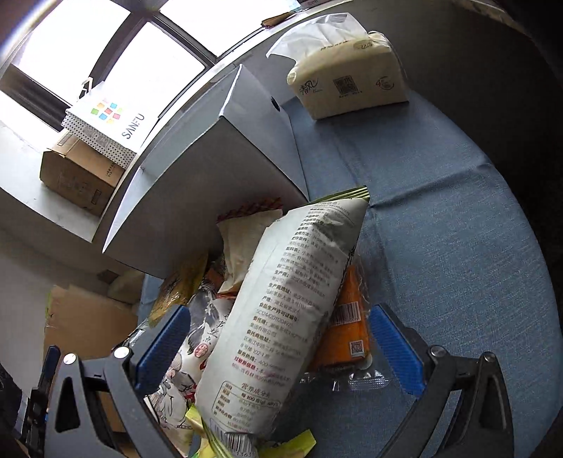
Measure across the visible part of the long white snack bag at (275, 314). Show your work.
Real size ≈ 5.0 cm
Opposite edges: (236, 297), (322, 335)
Size in pixels = sqrt((322 - 236)^2 + (335 - 297)^2) = 94 px
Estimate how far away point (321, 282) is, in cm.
11.1
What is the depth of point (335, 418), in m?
0.11
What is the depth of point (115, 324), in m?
0.70
